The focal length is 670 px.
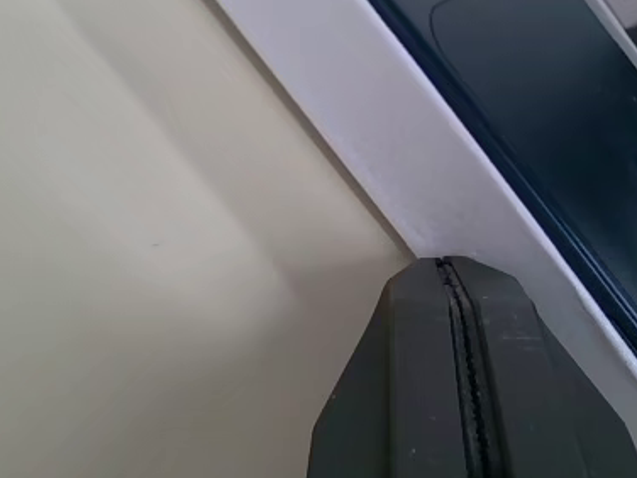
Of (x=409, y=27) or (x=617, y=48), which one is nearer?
(x=409, y=27)

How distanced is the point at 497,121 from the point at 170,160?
4.7 centimetres

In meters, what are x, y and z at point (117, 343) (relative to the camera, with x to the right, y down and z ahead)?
(-0.023, 0.012, 0.081)

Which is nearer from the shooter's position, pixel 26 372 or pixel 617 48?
pixel 26 372

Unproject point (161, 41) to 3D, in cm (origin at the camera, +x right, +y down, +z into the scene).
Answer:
(-2.4, -3.0, 10.4)

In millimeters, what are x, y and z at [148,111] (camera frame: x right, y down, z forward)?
(-24, -18, 97)

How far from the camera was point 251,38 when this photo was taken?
0.10 m

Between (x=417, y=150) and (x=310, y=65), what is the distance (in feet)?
0.07

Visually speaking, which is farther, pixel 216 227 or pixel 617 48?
pixel 617 48

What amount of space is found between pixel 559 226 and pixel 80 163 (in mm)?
65

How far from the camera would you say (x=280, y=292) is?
96mm

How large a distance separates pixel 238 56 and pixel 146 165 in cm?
2.9

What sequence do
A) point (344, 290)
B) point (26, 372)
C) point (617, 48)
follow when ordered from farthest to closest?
point (617, 48), point (344, 290), point (26, 372)

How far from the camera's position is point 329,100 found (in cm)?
9.9

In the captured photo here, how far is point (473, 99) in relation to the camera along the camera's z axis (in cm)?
9.3

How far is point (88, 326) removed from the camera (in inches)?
3.16

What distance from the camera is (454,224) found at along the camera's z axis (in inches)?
3.70

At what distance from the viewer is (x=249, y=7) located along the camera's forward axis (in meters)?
0.10

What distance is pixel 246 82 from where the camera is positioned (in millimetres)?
109

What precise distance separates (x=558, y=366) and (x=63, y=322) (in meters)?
0.06

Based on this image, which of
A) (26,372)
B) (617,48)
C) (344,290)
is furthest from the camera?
(617,48)

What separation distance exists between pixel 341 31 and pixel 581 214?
4.4 centimetres

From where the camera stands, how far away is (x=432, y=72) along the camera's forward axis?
3.58 inches
